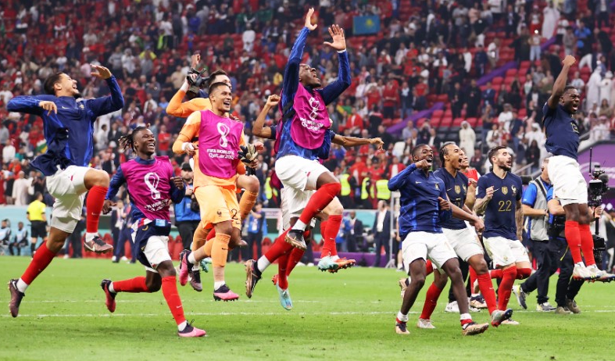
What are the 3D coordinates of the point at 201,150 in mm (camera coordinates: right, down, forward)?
(-1284, -363, 11548)

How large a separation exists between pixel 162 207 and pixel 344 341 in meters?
2.49

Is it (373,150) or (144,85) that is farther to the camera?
(144,85)

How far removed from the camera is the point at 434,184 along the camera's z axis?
37.0 feet

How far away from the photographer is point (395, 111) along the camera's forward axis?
112 ft

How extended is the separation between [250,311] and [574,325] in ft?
14.6

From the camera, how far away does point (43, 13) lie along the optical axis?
4628 cm

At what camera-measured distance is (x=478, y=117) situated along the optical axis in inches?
1261

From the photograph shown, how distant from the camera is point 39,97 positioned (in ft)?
37.4

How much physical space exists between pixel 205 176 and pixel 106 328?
216cm

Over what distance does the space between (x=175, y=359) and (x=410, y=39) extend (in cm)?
2877

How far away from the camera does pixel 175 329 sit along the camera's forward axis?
1094cm

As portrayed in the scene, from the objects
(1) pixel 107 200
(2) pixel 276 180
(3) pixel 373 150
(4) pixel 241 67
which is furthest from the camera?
(4) pixel 241 67

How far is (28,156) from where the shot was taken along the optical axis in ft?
124

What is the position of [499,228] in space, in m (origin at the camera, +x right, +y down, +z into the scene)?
(2.68, 0.67, 13.32)

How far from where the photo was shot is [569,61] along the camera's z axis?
38.5 ft

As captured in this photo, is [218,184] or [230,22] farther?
[230,22]

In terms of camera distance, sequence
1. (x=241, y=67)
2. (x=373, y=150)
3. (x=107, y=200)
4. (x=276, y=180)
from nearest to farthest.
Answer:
(x=107, y=200), (x=276, y=180), (x=373, y=150), (x=241, y=67)

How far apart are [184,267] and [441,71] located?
73.1 feet

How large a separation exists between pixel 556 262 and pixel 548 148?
2.89m

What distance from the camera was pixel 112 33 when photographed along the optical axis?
144ft

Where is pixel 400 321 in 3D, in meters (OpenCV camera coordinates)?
(1.06, 1.61, 10.90)

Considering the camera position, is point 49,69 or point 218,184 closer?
point 218,184
